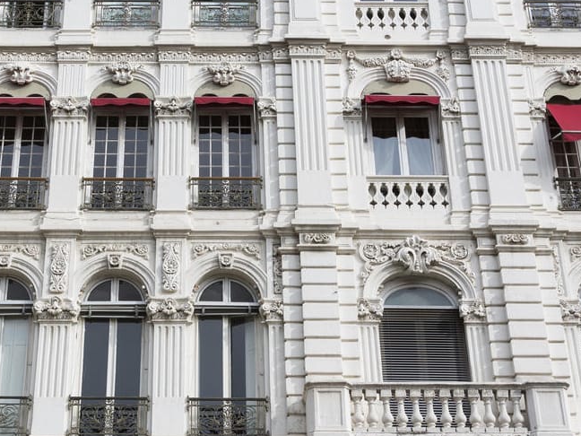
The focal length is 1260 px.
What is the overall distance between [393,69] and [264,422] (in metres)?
7.04

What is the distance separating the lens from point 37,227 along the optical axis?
67.3 ft

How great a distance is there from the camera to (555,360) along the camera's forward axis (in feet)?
65.1

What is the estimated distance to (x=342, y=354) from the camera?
772 inches

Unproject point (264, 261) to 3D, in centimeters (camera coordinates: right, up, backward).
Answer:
(-44, -71, -2048)

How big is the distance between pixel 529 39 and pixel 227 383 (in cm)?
865

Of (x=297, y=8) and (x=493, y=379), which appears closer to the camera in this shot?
(x=493, y=379)

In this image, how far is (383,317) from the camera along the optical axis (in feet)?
66.4

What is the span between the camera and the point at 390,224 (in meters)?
20.9

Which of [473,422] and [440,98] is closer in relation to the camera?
[473,422]

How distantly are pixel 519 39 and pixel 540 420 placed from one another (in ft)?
25.2

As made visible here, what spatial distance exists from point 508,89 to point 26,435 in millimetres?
10252

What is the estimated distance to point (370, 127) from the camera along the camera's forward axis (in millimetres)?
22216

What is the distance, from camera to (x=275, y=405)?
749 inches

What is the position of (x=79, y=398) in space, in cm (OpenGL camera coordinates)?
(-323, -276, -1906)

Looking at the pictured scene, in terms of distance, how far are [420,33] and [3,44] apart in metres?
7.61

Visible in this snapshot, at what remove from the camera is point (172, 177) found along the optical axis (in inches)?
833

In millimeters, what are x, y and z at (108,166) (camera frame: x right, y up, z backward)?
(-3154, 891, -21546)

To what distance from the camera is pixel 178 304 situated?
1987 cm

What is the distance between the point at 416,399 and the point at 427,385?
0.87 feet
